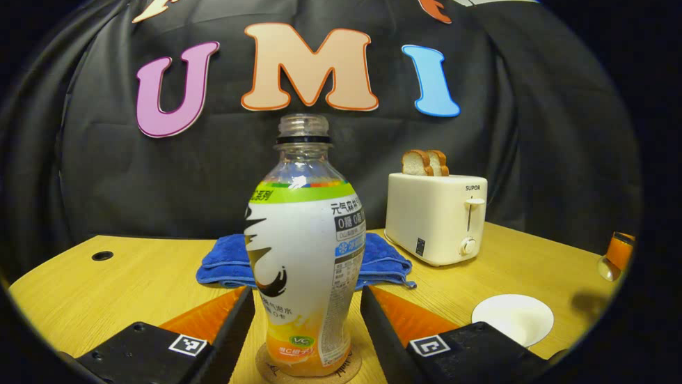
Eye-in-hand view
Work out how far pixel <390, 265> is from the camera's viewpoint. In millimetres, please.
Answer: It's about 293 millimetres away.
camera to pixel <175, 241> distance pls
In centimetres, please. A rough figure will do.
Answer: Around 41 centimetres.
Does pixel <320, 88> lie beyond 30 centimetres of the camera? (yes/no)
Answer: Yes.
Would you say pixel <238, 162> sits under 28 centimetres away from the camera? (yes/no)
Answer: No.
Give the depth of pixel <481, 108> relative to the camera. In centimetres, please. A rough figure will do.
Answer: 62 centimetres or so.
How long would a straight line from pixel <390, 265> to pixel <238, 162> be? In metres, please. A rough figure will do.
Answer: Roughly 0.43 metres.
